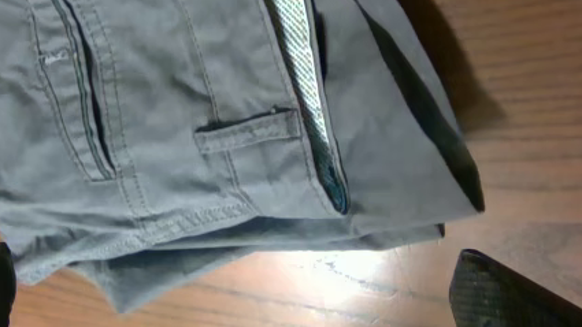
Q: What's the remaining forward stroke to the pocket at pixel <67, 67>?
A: 5.7 in
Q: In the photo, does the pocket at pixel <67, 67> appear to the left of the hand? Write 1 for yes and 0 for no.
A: 1
